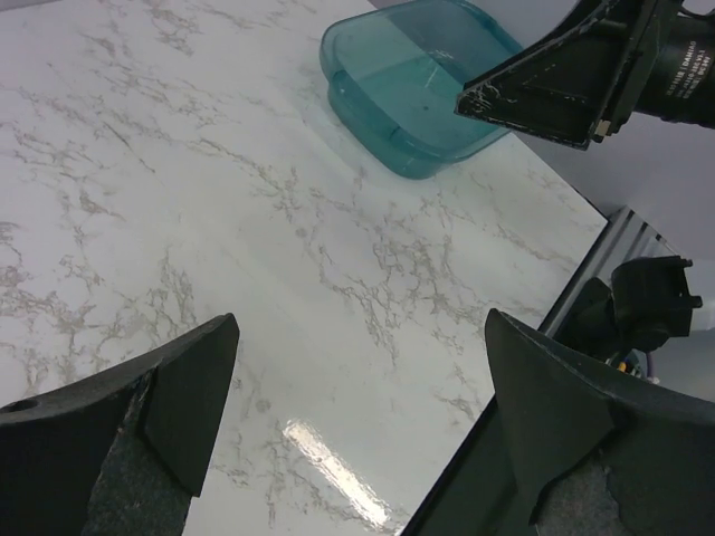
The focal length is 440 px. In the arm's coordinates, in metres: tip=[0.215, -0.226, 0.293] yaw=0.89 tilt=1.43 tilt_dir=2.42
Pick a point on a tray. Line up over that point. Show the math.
Tray: pixel (380, 123)
Spot straight below the gripper: (258, 451)
Error right in the picture: about 0.087 m
Error up in the picture: about 0.352 m
Picture right, in the arm's axes = (cos(yaw), sin(yaw)) = (cos(0.89), sin(0.89)) = (0.629, 0.777)
Picture up, in the arm's axes = (-sin(yaw), cos(yaw)) = (-0.777, 0.629)
Move = error right * picture right + error up * picture up = 0.087 * (0.629, 0.777) + 0.352 * (-0.777, 0.629) = (-0.219, 0.289) m
Target = tip + move = (0.215, -0.226) + (-0.219, 0.289) = (-0.004, 0.063) m
Length of the move = sqrt((-0.219)^2 + 0.289^2) = 0.363 m
Lined up to begin with (within 0.02 m)? 0.363 >= 0.02, so no
